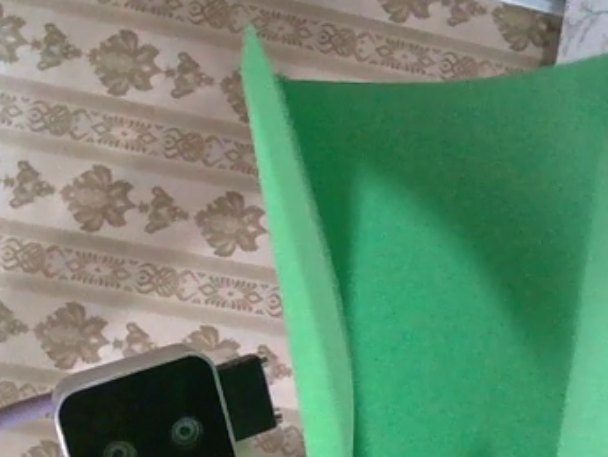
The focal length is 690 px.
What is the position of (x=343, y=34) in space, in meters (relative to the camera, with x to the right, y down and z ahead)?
(0.043, -0.206, 0.743)

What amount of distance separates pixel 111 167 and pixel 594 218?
2.127 ft

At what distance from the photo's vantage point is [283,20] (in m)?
0.740

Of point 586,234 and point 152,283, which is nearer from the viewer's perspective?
point 586,234

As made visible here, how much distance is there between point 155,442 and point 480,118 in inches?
4.68

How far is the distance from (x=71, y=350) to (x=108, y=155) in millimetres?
202

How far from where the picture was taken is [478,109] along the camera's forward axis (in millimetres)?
129

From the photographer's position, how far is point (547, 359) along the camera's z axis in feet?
0.395

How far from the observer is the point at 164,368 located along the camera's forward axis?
0.605 feet

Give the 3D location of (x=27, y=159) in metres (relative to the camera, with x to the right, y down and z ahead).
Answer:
(-0.280, -0.069, 0.716)

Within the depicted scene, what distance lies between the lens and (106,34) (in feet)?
2.390

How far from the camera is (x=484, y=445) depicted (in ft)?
0.382

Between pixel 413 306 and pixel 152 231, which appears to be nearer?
pixel 413 306

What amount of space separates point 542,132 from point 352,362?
0.054m

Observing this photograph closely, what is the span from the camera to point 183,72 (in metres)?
0.731

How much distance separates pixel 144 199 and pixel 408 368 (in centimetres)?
63.2

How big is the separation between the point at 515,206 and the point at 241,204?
0.612 m

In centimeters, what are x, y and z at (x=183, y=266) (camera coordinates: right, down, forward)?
(-12.4, 4.0, 71.7)

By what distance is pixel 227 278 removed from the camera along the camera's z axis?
0.719 metres

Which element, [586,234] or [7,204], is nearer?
[586,234]

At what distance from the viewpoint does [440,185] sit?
0.125m
